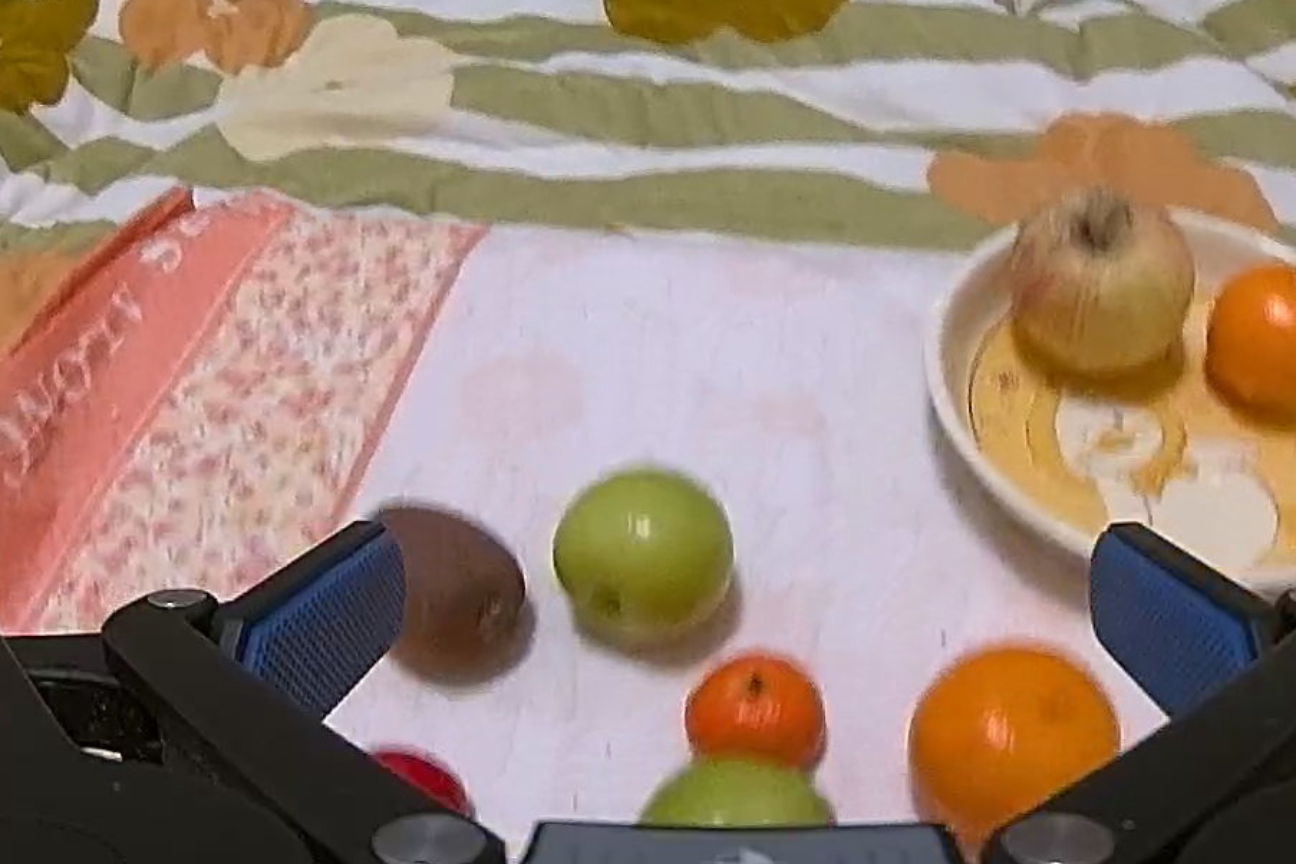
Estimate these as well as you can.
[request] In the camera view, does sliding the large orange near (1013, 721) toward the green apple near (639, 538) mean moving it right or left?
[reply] Left.
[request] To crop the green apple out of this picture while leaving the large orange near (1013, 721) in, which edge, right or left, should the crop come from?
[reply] Left.
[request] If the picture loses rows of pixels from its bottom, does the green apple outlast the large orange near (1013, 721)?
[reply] Yes.
